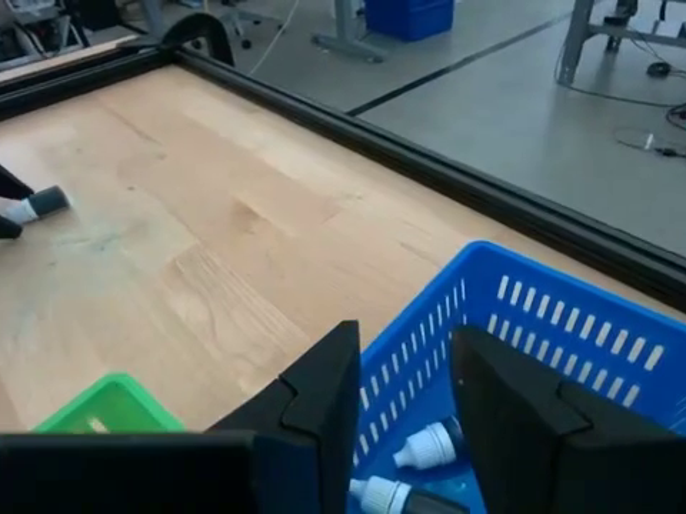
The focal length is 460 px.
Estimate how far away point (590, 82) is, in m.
2.456
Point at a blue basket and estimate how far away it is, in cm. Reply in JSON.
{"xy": [649, 363], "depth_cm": 20.1}
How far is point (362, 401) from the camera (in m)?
0.190
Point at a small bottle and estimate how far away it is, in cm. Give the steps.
Position in the image: (433, 449)
Endpoints: (422, 430), (436, 466)
Apparent size = sqrt((436 - 422)^2 + (466 - 430)^2) = 39 px
Physical size ≈ 1.6 cm
Distance = focal length * physical size / apparent size = 460 * 1.6 / 39 = 18.9 cm
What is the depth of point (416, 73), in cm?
269.8
